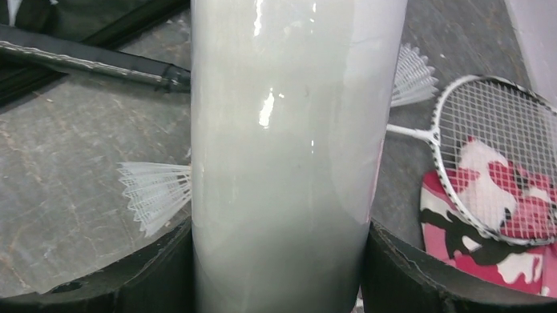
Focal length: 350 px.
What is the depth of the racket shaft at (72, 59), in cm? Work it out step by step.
Real size: about 2.5 cm
Opposite edges: (69, 73), (77, 42)
Size in pixels = sqrt((77 - 69)^2 + (73 - 42)^2) = 32 px
Depth = focal length * real size / size in pixels = 350 * 2.5 / 32 = 27.3 cm
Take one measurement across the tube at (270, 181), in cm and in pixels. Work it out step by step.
Real size: about 5.6 cm
Opposite edges: (193, 181), (376, 181)
Size in pixels = 376 - 193 = 183 px
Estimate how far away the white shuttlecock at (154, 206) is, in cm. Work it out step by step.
Real size: about 6.1 cm
Opposite edges: (154, 163), (154, 233)
Size in pixels = 233 - 163 = 70 px
Depth = focal length * real size / size in pixels = 350 * 6.1 / 70 = 30.5 cm
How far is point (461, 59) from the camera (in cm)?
41.4
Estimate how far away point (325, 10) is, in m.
0.08
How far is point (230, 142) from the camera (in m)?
0.09
